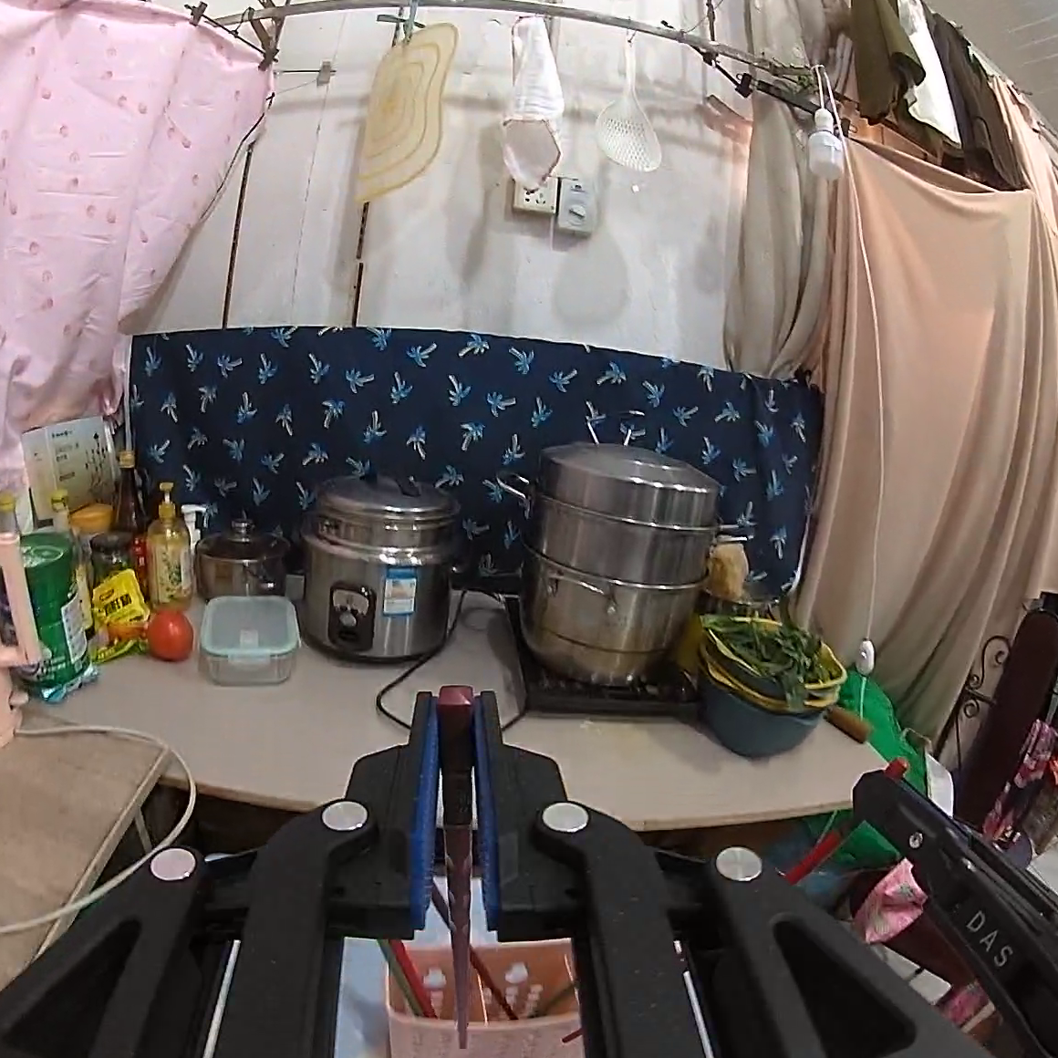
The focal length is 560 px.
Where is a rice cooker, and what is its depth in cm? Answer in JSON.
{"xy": [380, 539], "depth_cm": 80.8}
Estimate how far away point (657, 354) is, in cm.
110.3
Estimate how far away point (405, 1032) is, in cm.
25.6
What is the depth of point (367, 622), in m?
0.82
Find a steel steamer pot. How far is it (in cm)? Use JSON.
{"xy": [624, 523], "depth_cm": 70.6}
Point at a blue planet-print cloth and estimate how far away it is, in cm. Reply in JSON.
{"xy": [243, 415], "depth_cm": 102.8}
